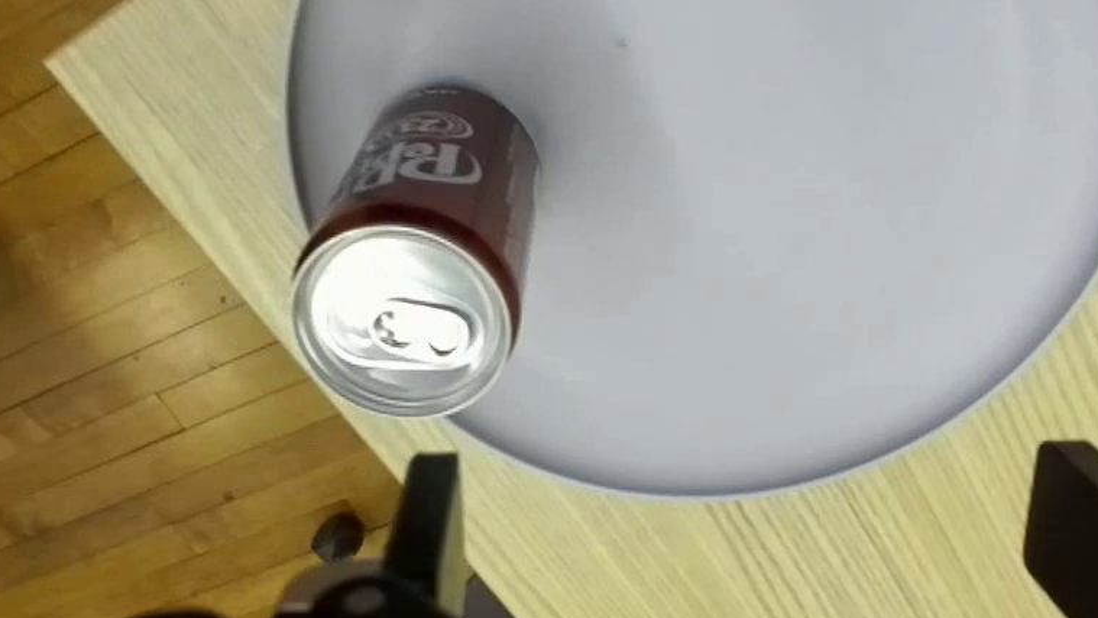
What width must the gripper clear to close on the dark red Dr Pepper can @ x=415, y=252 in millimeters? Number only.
52

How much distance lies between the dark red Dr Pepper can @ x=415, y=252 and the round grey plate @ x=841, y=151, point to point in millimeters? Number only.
159

